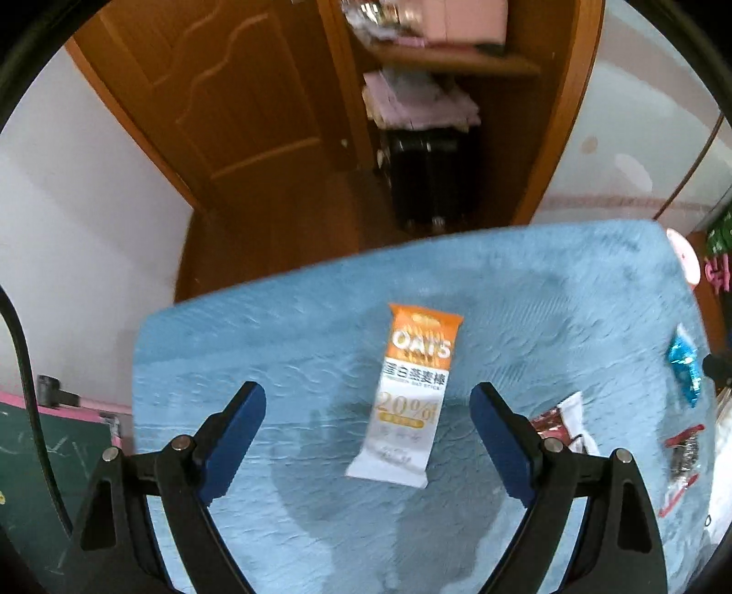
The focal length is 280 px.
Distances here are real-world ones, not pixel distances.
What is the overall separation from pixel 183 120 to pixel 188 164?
0.24 m

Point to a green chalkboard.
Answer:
(28, 462)

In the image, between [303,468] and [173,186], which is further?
[173,186]

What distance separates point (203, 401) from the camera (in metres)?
0.20

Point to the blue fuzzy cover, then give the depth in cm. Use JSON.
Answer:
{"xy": [298, 347], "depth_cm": 20.5}

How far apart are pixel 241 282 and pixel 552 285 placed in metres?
1.06

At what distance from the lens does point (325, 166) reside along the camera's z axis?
1.12m

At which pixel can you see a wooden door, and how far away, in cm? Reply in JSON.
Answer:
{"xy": [220, 105], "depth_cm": 73.9}

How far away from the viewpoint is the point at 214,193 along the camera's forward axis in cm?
113.1

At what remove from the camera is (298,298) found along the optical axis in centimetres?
21.9

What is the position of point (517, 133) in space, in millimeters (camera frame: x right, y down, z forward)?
(339, -390, 461)

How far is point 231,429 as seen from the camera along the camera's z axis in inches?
3.18

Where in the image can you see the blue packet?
(684, 363)

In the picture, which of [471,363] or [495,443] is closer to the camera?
[495,443]

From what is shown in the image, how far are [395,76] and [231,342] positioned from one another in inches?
33.61

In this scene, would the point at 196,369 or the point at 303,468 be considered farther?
the point at 196,369

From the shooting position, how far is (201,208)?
1.19 m

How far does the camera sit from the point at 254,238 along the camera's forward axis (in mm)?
1095

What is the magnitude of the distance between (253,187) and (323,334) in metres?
1.22

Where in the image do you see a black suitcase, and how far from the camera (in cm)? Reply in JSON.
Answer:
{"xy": [430, 178], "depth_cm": 73.3}

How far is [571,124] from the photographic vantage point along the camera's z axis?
33.7cm

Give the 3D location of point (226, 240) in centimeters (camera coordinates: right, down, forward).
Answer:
(-61.0, -30.7, 111.6)
